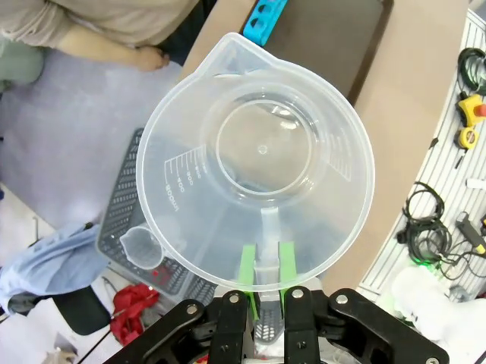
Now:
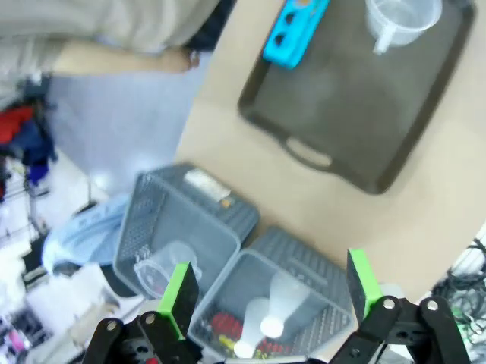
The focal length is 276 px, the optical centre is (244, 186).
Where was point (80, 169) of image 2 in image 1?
[27, 205]
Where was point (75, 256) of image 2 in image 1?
[32, 285]
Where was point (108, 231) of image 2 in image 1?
[64, 257]
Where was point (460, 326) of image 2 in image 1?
[433, 266]
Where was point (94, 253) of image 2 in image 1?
[51, 282]
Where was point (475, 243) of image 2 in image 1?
[424, 187]
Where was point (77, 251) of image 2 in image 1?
[33, 279]
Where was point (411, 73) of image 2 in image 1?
[349, 45]
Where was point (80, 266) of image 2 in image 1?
[37, 299]
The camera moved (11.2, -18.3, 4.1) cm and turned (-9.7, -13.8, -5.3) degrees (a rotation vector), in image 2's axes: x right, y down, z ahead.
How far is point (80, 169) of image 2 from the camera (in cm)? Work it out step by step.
In image 1: (27, 205)
Lens distortion: too large to triangulate
Estimated depth ~ 215.7 cm
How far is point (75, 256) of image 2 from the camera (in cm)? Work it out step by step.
In image 1: (32, 285)
Lens distortion: too large to triangulate
Estimated depth ~ 127.5 cm
